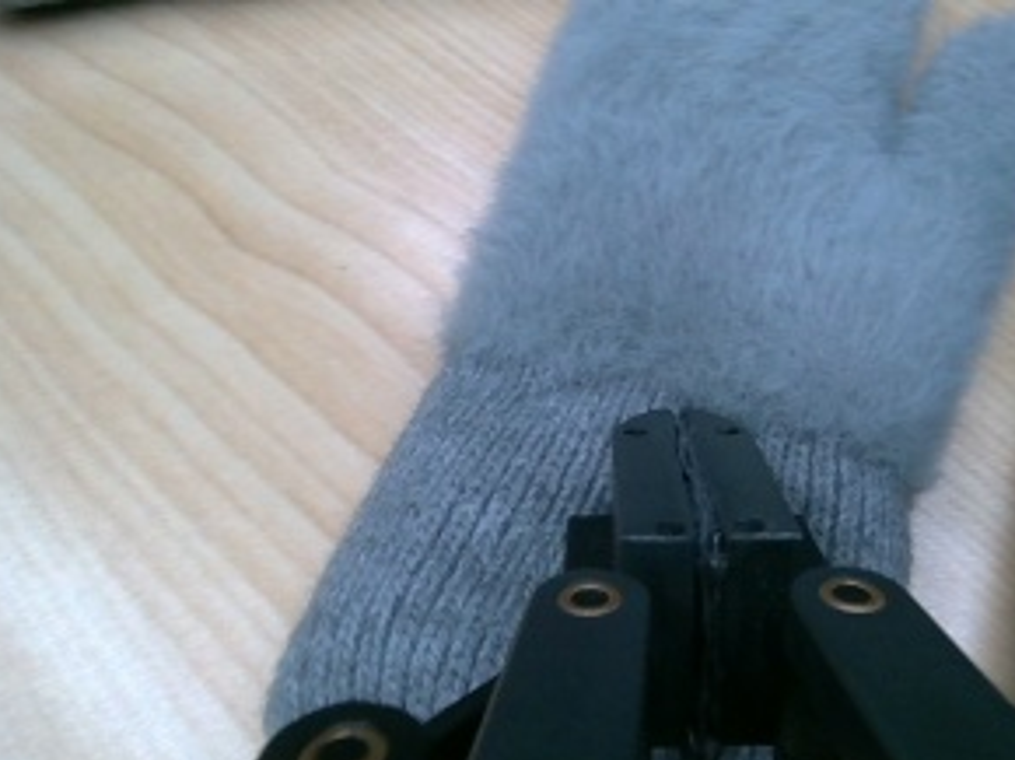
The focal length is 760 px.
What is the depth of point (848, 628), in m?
0.065
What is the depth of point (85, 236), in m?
0.160
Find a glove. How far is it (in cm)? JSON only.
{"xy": [750, 239], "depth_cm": 14.9}
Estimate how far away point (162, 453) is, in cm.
13.9
